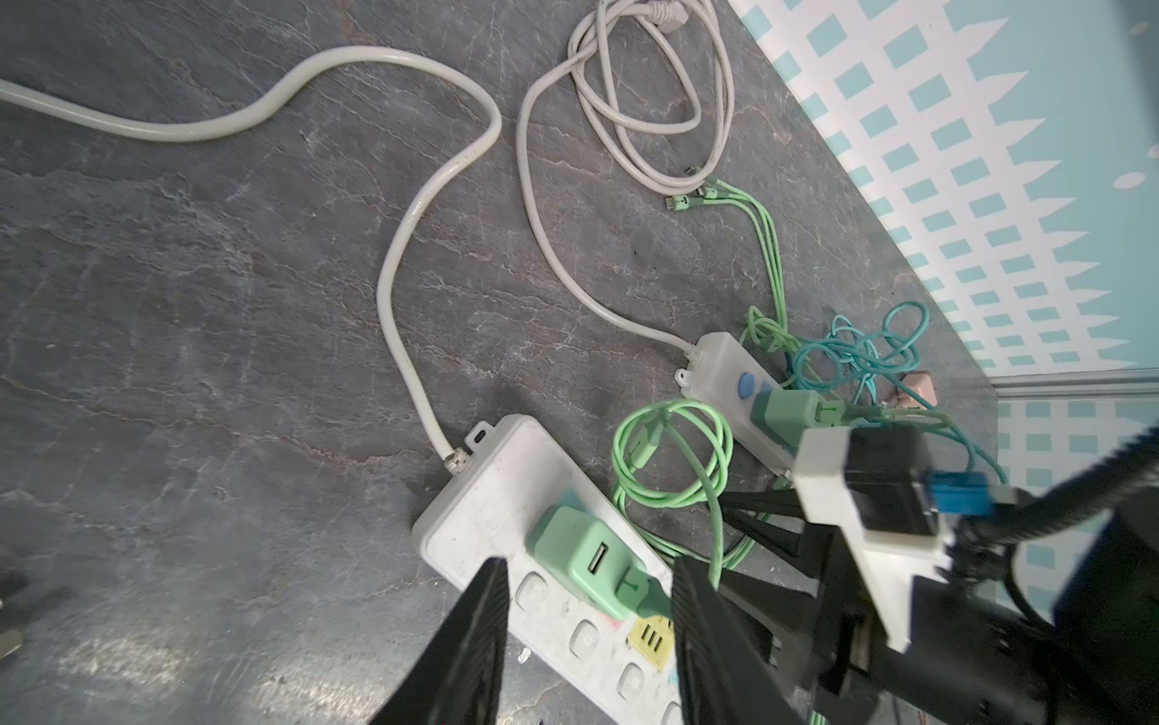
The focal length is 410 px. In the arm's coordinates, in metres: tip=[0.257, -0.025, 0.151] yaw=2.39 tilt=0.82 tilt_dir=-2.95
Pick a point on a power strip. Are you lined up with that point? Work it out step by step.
Power strip: pixel (521, 476)
Where the gripper would land if lowered straight down: (451, 502)
Offset right in the image: about 0.034 m
Offset up in the image: about 0.009 m
Image right, in the arm's axes = (cos(yaw), sin(yaw)) = (cos(2.39), sin(2.39)) = (-0.731, 0.683)
Image up, in the arm's axes = (-sin(yaw), cos(yaw)) = (-0.683, -0.731)
Move = offset right * image right + offset up * image up = 0.034 * (-0.731, 0.683) + 0.009 * (-0.683, -0.731) = (-0.031, 0.017) m
Goal = tip + move = (0.257, -0.025) + (-0.031, 0.017) = (0.226, -0.008) m
Length of the move = sqrt((-0.031)^2 + 0.017^2) = 0.035 m
Lined up (within 0.02 m)? 0.035 >= 0.02, so no
